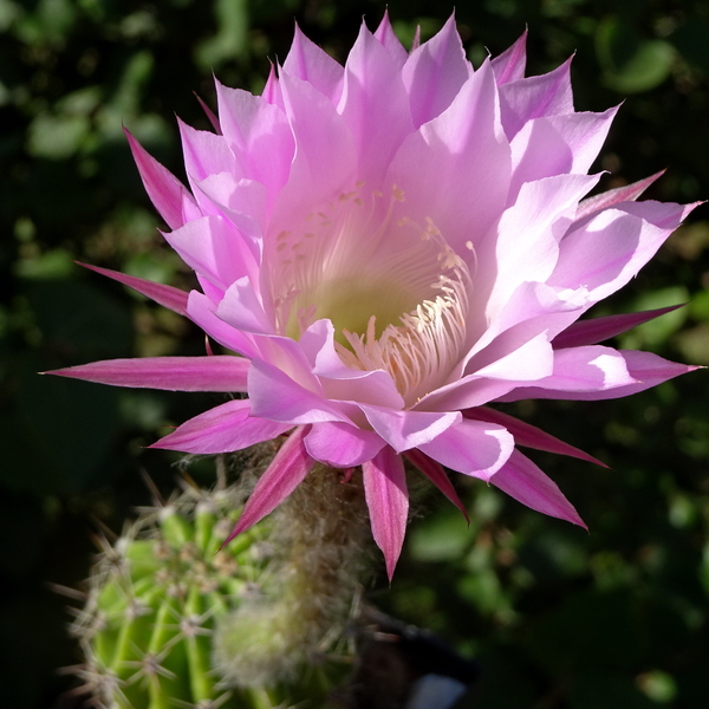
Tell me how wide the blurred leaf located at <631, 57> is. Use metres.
0.030 m wide.
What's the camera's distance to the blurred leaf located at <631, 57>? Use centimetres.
Around 48.5 cm.
